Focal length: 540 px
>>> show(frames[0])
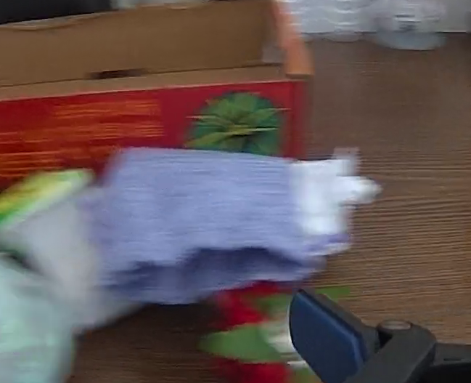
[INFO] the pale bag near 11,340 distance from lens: 7 inches
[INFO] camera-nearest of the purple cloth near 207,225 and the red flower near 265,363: the red flower
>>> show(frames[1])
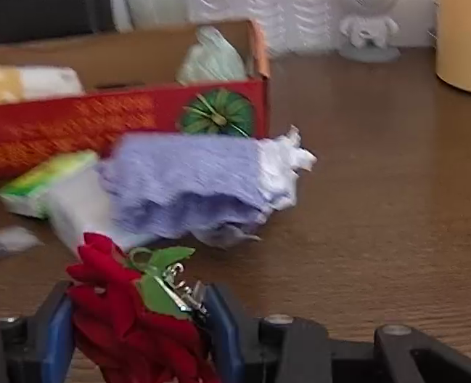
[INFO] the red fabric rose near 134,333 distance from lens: 5 inches
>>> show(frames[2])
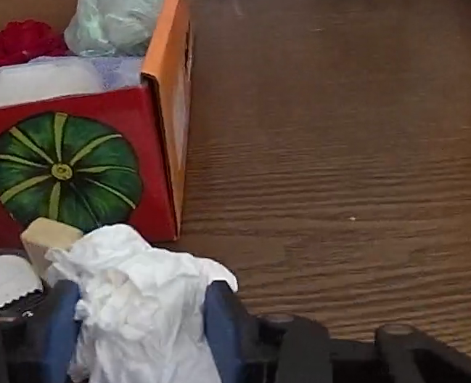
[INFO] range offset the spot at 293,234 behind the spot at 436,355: 5 inches
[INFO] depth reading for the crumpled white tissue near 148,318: 5 inches
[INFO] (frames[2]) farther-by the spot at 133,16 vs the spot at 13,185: 5 inches
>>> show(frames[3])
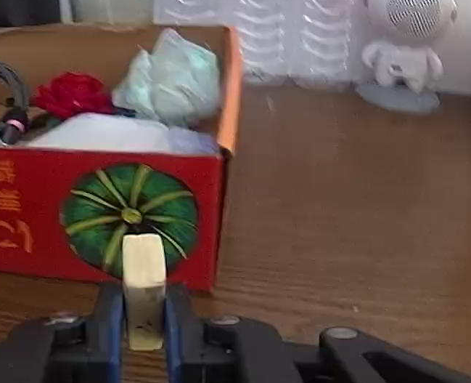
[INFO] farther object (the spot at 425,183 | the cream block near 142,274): the spot at 425,183
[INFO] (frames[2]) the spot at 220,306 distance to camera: 5 inches
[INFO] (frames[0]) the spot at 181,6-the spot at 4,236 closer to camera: the spot at 4,236
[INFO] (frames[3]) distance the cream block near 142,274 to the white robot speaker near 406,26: 15 inches
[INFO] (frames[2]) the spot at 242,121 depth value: 11 inches
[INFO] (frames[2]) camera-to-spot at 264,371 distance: 4 inches
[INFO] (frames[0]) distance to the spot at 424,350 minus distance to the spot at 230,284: -5 inches
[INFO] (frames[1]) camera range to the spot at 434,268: 12 inches
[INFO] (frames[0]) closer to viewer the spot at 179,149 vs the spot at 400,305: the spot at 400,305
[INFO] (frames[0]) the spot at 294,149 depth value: 13 inches
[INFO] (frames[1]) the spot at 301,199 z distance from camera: 15 inches
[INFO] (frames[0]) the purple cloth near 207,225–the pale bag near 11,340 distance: 3 inches
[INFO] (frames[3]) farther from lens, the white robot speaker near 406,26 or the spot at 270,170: the white robot speaker near 406,26
